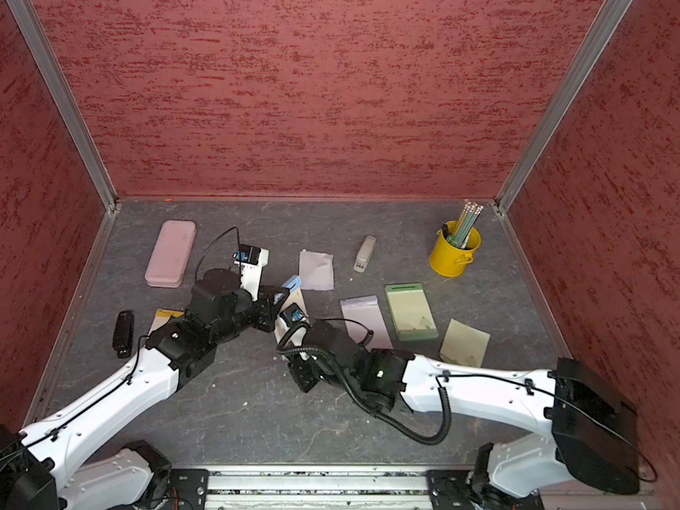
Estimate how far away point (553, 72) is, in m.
0.96
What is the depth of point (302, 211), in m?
1.21
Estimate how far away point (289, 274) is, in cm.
107.0
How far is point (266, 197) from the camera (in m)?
1.26
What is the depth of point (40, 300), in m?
0.94
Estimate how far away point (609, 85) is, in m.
0.87
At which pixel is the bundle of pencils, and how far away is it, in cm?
(469, 212), 97.9 cm
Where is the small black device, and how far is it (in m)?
(125, 322), 0.941 m
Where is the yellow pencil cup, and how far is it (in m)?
(447, 260), 1.018 m
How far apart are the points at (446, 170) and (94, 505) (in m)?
1.10
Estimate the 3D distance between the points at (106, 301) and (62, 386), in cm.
21.9
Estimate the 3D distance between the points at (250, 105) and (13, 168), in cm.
53.1
